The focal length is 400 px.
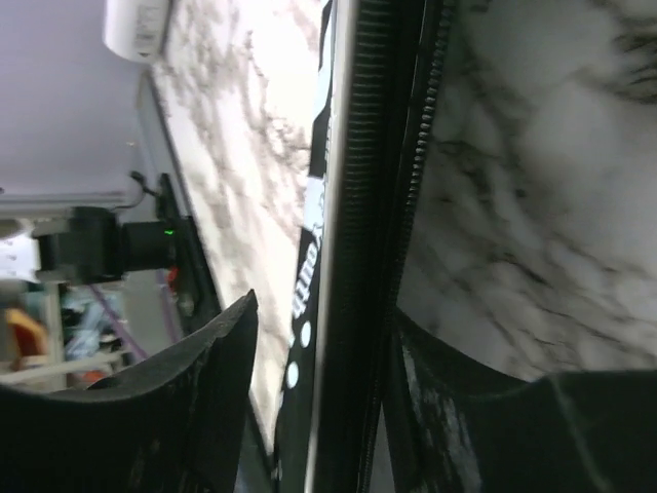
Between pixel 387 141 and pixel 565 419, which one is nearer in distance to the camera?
pixel 565 419

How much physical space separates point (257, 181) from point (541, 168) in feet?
0.776

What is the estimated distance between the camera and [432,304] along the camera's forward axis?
0.200 m

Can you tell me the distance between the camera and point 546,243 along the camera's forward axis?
6.02 inches

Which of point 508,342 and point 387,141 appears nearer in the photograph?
point 387,141

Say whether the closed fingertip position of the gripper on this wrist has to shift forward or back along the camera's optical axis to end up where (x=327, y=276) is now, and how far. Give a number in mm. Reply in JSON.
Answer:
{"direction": "back", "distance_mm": 52}

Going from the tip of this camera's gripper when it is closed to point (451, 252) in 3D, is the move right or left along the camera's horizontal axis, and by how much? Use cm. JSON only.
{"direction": "right", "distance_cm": 6.2}

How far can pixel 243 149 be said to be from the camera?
1.169 ft

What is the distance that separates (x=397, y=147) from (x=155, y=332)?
0.677 m

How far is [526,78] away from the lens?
0.505 feet

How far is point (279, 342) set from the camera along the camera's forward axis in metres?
0.332

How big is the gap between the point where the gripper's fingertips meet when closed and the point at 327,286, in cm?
5.3

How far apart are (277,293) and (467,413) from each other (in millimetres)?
286

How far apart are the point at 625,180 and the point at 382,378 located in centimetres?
10.3

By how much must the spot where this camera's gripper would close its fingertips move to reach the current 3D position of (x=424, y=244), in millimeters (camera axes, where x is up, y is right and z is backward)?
(21, 53, -52)

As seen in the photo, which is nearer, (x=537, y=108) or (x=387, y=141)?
(x=387, y=141)

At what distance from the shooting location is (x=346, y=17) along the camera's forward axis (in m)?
0.081

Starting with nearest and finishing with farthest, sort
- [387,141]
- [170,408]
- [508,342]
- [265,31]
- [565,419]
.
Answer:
1. [565,419]
2. [170,408]
3. [387,141]
4. [508,342]
5. [265,31]

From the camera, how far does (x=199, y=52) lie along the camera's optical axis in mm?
422

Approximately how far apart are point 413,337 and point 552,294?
0.275 ft

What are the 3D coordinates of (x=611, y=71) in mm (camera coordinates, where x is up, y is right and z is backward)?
(59, 93, -132)

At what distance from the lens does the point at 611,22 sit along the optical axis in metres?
0.131

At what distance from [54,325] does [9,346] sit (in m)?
0.308

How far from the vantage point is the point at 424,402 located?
0.232ft

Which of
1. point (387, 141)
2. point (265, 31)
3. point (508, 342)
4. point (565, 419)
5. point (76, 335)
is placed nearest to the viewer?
point (565, 419)

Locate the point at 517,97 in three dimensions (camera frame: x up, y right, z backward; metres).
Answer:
(0.060, 0.073, -0.157)

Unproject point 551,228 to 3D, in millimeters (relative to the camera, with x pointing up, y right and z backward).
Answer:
(8, 83, -151)
